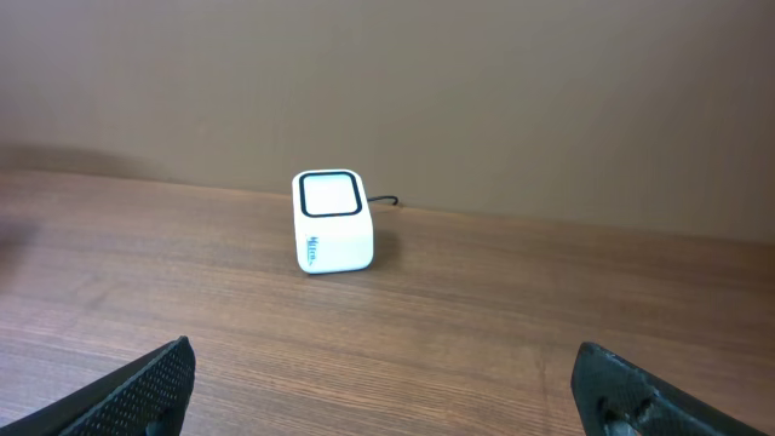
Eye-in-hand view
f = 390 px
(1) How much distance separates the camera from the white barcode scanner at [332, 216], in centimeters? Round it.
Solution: 47
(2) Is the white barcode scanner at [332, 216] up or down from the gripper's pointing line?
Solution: down
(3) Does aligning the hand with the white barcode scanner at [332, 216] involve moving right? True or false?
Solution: false
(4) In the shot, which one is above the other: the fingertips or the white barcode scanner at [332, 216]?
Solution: the white barcode scanner at [332, 216]
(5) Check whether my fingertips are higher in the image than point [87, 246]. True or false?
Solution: false
